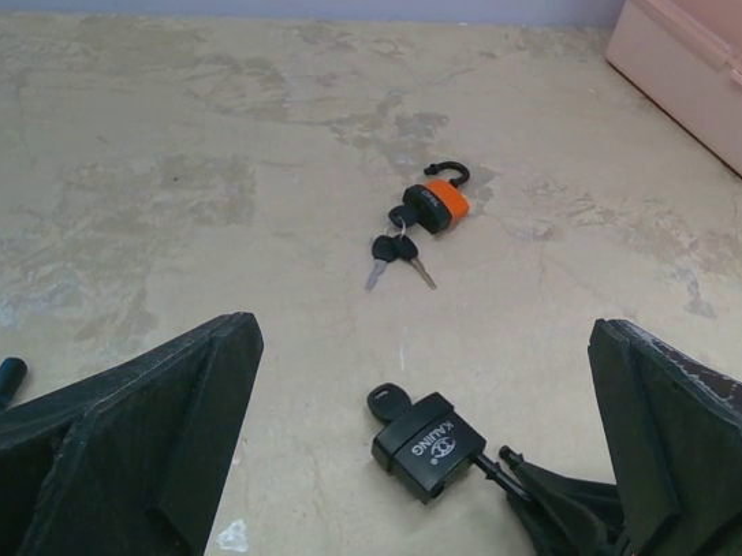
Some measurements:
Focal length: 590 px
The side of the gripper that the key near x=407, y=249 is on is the left.
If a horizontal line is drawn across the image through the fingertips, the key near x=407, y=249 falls above it.
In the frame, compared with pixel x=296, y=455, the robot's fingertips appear higher.
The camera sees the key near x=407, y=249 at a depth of 19.1 in.
